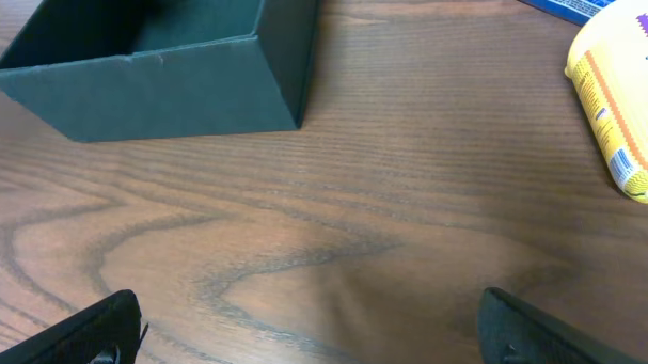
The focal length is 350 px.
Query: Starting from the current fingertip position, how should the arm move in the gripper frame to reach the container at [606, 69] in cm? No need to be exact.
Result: 14 to the right / 6 up / 10 forward
